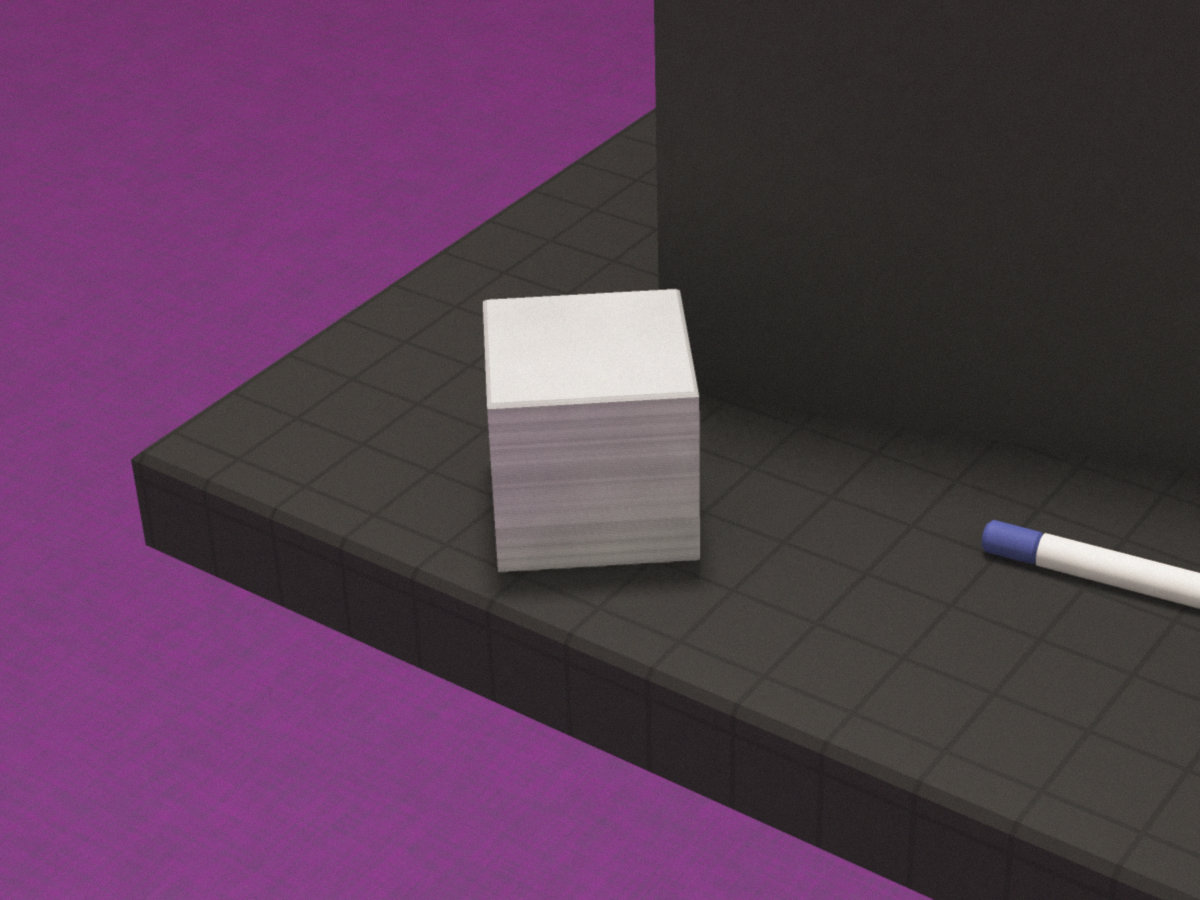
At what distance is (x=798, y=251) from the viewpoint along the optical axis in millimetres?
546

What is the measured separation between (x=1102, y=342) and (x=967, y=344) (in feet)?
0.104

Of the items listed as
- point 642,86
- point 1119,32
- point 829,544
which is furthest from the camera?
point 642,86

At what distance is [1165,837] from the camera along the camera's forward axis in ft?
1.456

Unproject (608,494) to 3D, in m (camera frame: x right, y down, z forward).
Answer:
(0.002, 0.010, 0.508)

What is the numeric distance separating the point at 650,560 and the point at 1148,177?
0.454 ft

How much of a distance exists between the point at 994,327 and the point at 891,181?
0.043 m

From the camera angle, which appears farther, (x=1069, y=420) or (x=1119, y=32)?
(x=1069, y=420)

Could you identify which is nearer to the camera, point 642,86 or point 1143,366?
point 1143,366

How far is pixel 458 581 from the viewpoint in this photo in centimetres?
51.7

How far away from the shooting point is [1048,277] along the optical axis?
0.529 metres

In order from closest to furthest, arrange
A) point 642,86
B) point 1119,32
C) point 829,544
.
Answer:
point 1119,32 → point 829,544 → point 642,86

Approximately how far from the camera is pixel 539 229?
2.136ft

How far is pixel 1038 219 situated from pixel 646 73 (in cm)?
194.7

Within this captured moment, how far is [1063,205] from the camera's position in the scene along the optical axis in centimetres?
51.8

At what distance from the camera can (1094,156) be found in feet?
1.669

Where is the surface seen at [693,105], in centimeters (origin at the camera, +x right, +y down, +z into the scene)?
(2.2, -8.0, 53.4)

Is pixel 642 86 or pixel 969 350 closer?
pixel 969 350

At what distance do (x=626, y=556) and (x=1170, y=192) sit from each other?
14.4 centimetres

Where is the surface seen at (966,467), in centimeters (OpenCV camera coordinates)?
(8.7, 0.4, 54.8)

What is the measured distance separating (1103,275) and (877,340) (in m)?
0.057

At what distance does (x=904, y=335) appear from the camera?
55.0cm

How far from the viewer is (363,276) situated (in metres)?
2.098
